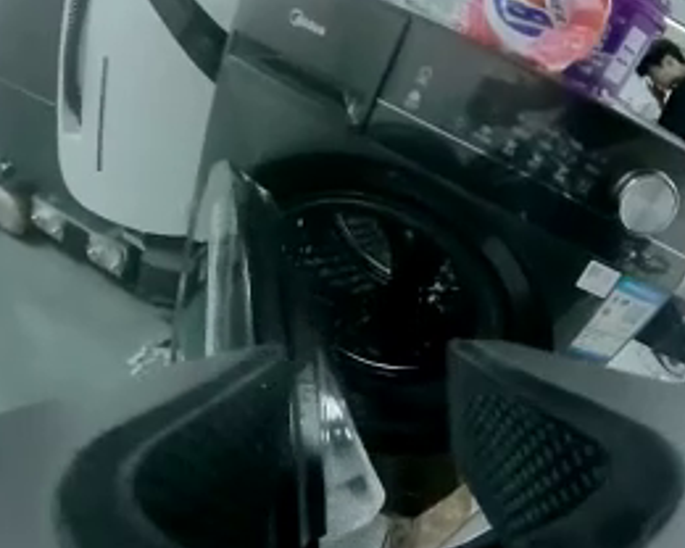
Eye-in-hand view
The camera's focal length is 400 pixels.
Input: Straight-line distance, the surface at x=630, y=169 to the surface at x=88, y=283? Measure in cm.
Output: They're about 112 centimeters apart.
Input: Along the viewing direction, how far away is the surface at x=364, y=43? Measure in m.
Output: That's 0.34 meters.
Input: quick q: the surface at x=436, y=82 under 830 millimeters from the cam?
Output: Yes
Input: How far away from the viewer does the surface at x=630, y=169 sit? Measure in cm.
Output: It's about 31 centimeters away.
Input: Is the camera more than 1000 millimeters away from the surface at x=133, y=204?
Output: No
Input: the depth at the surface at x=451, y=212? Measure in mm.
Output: Approximately 395 millimeters.
